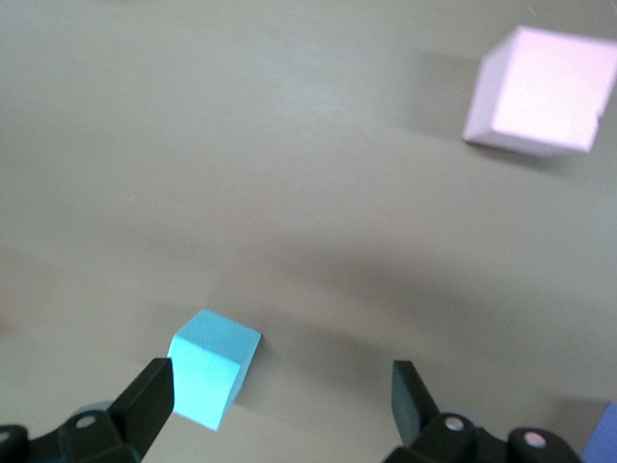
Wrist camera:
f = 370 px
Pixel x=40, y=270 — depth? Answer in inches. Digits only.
14.2

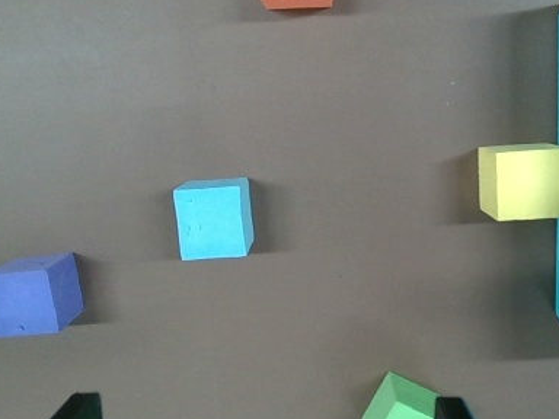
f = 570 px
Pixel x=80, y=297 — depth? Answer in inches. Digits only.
22.6

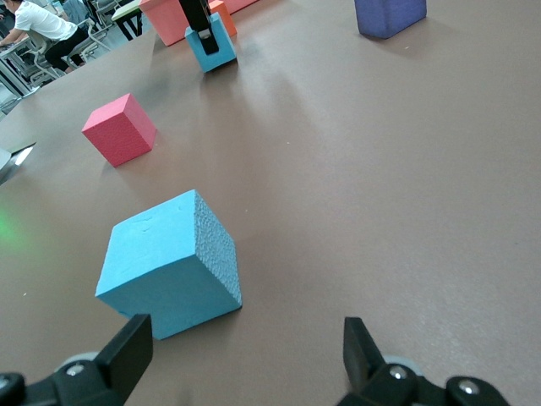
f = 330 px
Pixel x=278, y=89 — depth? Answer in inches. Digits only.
16.0

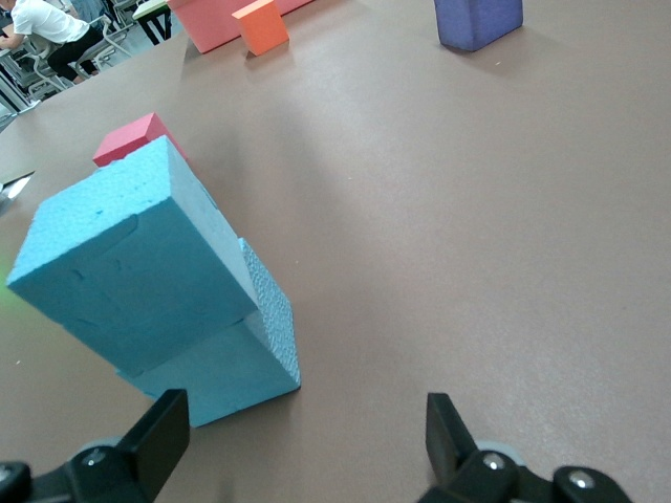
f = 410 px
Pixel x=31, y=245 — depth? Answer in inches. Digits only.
5.4

